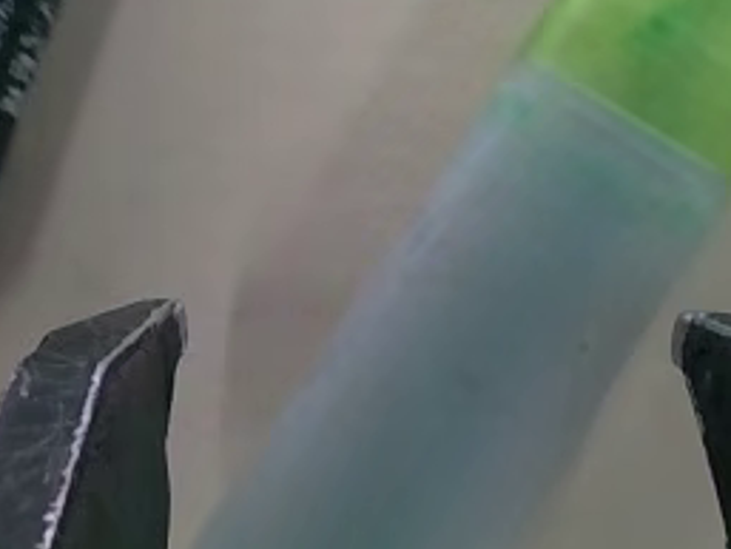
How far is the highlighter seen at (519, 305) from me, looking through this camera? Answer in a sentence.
From the lens, the highlighter seen at (519, 305) is about 4.3 inches away.

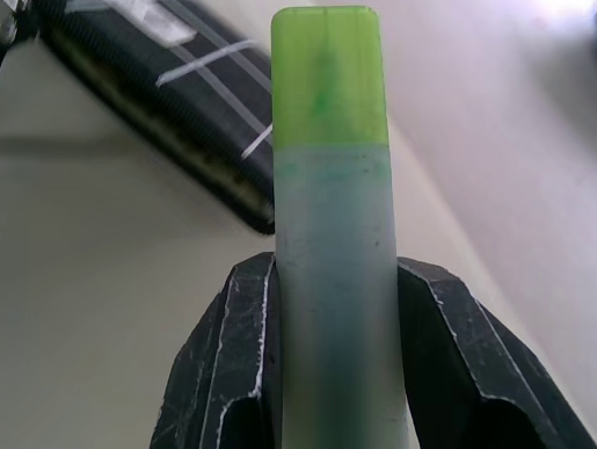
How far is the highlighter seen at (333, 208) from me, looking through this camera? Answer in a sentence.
From the lens, the highlighter seen at (333, 208) is about 3.4 inches away.

